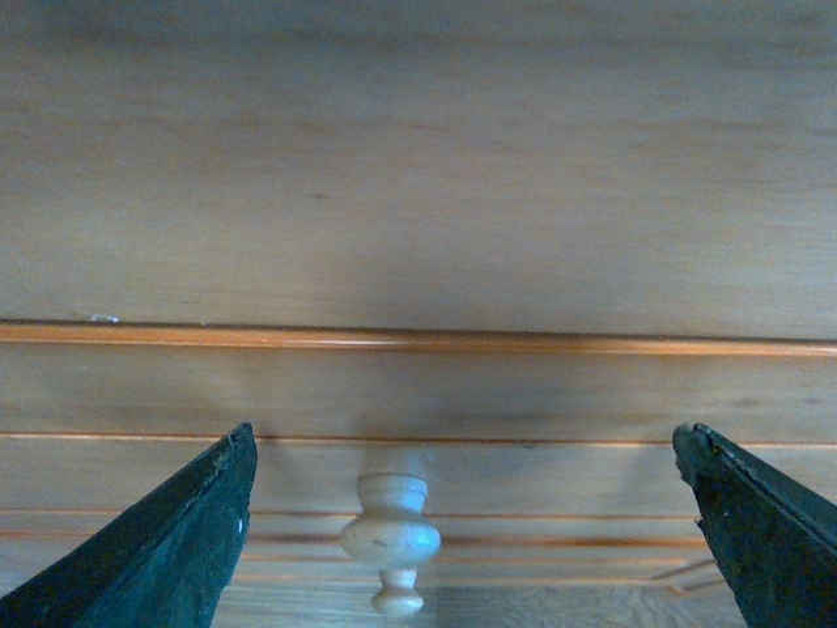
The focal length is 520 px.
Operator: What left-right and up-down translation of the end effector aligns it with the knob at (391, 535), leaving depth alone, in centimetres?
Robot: 1.4 centimetres to the left; 3.4 centimetres down
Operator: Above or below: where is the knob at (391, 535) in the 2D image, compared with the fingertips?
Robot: below
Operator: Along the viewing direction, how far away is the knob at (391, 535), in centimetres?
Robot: 12.1 centimetres
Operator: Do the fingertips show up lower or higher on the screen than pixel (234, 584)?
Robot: higher
